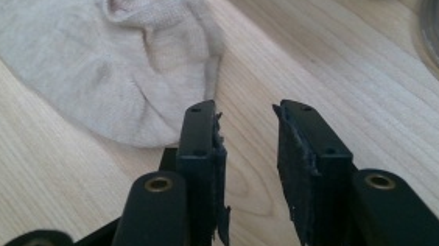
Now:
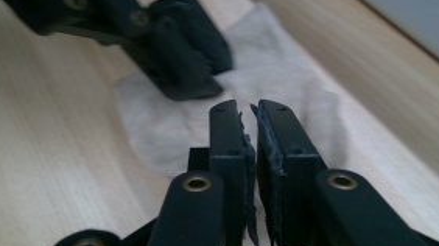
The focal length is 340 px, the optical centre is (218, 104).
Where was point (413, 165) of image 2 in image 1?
[240, 22]
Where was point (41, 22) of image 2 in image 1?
moved
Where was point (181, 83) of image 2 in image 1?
moved
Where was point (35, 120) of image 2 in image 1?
out of view
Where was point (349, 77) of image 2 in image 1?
out of view
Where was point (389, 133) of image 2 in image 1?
out of view
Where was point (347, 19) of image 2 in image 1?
out of view
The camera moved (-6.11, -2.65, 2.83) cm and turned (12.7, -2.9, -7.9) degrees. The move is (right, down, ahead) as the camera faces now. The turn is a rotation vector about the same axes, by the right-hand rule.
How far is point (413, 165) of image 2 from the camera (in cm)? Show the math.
In image 1: (240, 22)
Lens distortion: small
Corrected for the turn = (240, 22) rotated by (-12.7, 2.9, 7.9) degrees = (262, 103)
Disparity in x = 262 - 413 = -151 px
Pixels from centre = 262 - 218 = 44 px
Depth = (focal length · move right - pixels from centre · move ahead) / disparity = (340 · (-6.11) - 44 · 2.83) / (-151) = (-2077.4 - 124.52) / (-151) = -2201.92 / (-151) = 14.6 cm
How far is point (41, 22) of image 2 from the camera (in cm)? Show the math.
In image 1: it moved, so can't triangulate
Estimated depth ≈ 9.8 cm
